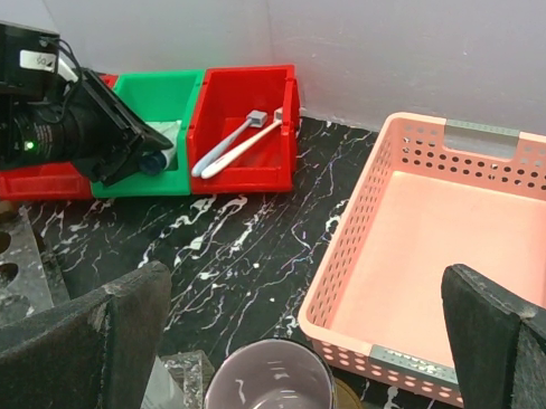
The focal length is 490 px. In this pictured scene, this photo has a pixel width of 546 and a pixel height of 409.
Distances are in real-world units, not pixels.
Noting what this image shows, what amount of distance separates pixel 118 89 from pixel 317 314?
42.0cm

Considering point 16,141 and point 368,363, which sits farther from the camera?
point 16,141

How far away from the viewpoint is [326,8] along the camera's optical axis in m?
0.590

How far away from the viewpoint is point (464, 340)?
0.120 metres

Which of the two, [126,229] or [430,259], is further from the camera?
[126,229]

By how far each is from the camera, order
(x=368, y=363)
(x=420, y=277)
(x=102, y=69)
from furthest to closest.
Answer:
(x=102, y=69), (x=420, y=277), (x=368, y=363)

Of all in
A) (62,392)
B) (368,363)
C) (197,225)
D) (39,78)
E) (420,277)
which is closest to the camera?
(62,392)

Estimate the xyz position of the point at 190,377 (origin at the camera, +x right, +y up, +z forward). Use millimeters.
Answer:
(-56, -120, 340)

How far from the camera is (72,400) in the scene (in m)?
0.096

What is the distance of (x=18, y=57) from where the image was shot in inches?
16.06

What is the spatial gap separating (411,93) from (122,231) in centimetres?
39.6

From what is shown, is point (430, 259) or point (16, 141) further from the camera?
point (430, 259)

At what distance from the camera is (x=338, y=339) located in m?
0.371

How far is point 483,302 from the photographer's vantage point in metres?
0.106

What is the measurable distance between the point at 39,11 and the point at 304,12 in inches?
18.23

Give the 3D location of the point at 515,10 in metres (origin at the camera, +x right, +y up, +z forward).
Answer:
(0.254, 0.204, 0.486)

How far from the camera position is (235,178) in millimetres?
575

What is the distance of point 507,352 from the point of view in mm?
92

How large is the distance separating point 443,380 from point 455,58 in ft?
1.250

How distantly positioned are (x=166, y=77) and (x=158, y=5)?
0.402 ft

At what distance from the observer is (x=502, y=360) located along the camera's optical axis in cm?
9.4

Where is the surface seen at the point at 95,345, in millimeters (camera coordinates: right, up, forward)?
(-37, -30, 105)

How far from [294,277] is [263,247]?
57 mm
